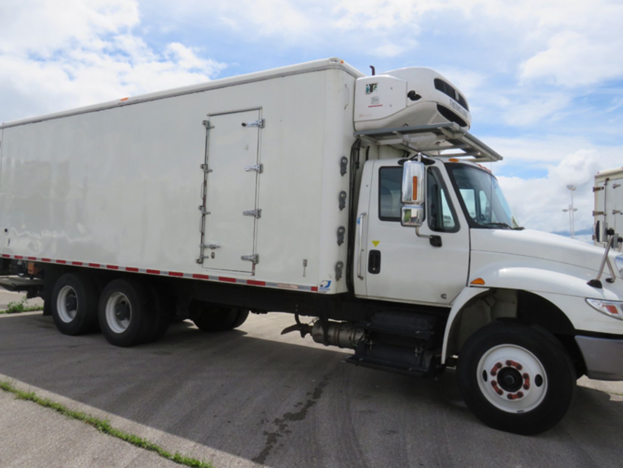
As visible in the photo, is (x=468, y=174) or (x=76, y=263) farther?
(x=76, y=263)

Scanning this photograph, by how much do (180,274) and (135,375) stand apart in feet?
4.45

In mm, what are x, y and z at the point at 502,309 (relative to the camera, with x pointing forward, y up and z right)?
(5176, -780, 1986)

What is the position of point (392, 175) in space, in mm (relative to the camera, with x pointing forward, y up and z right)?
(5395, 638, 887)

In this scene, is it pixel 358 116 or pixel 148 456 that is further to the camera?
pixel 358 116

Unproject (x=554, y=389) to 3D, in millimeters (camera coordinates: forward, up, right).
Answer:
(4302, -1327, 2085)

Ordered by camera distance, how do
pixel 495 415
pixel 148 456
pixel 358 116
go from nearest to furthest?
pixel 148 456 < pixel 495 415 < pixel 358 116

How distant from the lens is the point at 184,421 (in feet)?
14.7

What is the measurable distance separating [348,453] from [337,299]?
79.3 inches

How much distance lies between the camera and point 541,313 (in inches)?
191

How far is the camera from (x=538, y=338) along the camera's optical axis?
4385mm

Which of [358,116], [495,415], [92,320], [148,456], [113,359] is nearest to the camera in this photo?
[148,456]

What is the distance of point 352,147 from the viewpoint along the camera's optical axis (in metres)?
5.52

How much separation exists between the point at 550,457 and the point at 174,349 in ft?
16.8

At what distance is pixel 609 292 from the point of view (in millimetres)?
4313

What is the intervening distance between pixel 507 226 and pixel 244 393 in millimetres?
3279

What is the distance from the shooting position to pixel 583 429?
4675 millimetres

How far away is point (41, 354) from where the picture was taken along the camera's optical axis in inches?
263

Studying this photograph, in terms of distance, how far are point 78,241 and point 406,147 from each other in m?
5.14

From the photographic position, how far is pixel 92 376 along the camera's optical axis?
572 cm

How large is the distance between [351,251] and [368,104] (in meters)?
1.63

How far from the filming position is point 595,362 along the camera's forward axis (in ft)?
14.1

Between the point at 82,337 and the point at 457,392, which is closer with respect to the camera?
the point at 457,392
